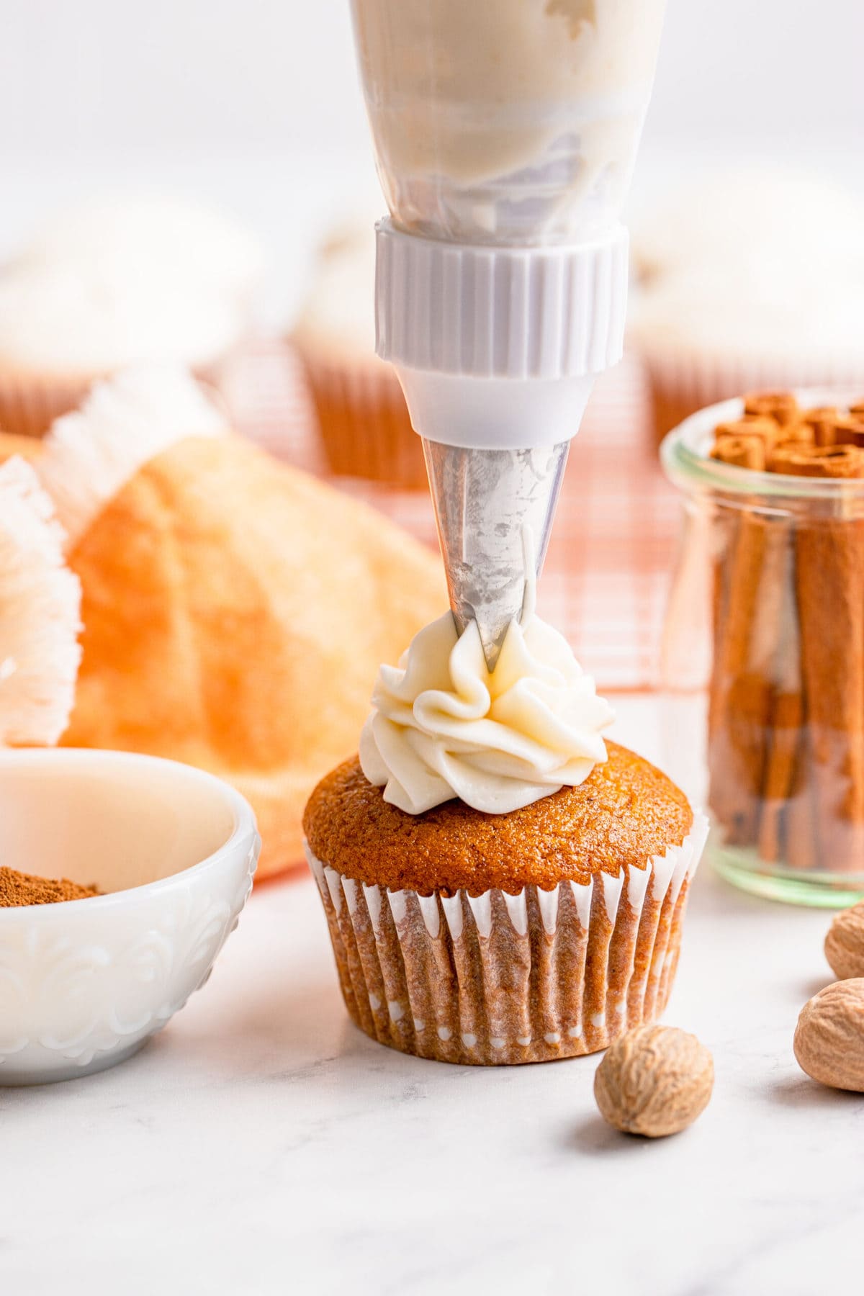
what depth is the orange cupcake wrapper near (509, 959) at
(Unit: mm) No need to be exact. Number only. 402
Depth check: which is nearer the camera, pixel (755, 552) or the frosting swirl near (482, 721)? frosting swirl near (482, 721)
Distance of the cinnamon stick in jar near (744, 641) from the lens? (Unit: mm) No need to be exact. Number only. 466
